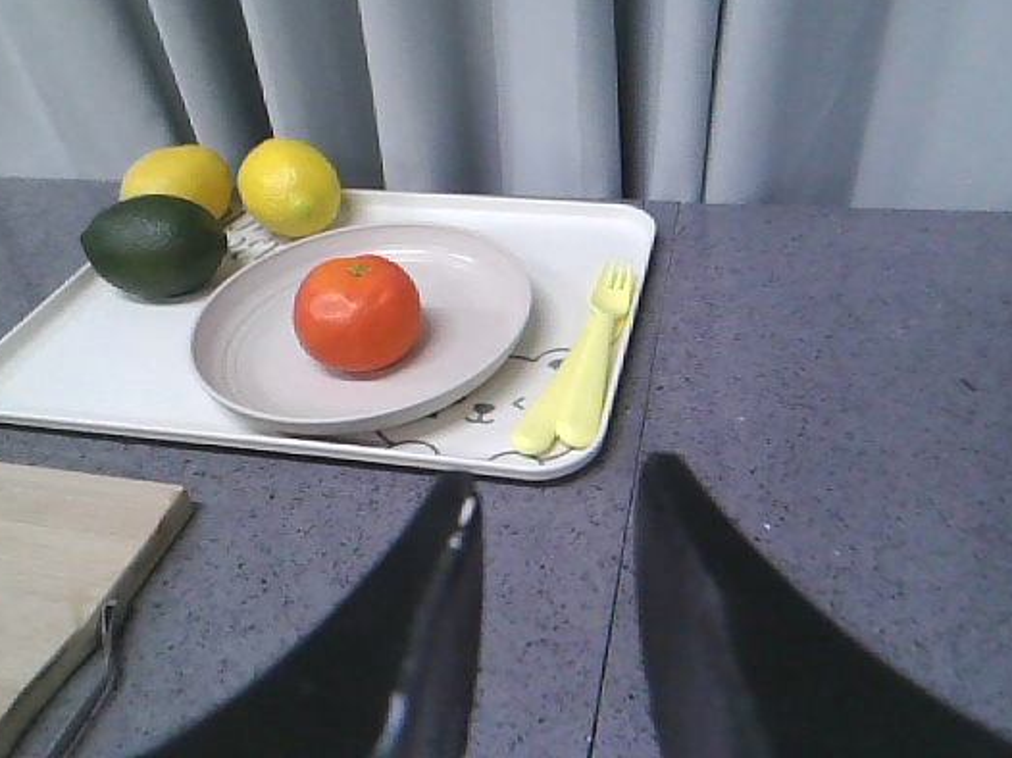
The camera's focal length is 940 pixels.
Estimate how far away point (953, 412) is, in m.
0.490
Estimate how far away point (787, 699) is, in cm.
6.6
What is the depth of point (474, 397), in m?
0.520
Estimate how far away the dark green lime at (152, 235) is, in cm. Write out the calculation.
Physical size ≈ 6.5 cm
Edges: (141, 197), (170, 297)
Size in the image = √((170 − 141)² + (297 − 197)²) = 104 px
Distance = focal length × physical size / size in the image = 940 × 6.5 / 104 = 58.8 cm
